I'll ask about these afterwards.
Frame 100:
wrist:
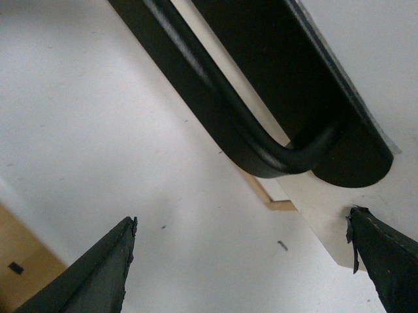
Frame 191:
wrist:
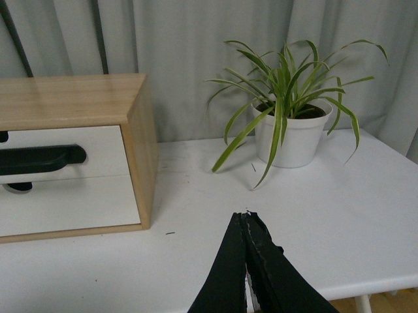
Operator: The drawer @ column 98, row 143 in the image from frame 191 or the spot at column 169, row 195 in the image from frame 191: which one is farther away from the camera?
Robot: The spot at column 169, row 195 in the image from frame 191.
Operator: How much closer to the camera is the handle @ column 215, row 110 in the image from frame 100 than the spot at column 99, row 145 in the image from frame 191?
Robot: 281 millimetres.
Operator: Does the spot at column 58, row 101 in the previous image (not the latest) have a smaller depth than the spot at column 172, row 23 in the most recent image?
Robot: Yes.
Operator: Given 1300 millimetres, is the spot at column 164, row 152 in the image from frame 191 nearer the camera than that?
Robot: Yes.
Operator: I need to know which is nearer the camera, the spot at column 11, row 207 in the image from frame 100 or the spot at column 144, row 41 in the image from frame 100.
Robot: The spot at column 144, row 41 in the image from frame 100.
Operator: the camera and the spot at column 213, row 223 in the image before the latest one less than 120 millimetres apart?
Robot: No.
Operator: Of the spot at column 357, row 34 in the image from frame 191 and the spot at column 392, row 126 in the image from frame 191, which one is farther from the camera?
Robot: The spot at column 392, row 126 in the image from frame 191.
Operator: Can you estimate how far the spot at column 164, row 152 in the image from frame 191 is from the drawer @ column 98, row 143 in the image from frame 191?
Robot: 334 millimetres.
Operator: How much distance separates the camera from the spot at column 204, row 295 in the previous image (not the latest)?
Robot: 226 millimetres.
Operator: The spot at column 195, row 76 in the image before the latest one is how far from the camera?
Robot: 70 millimetres.
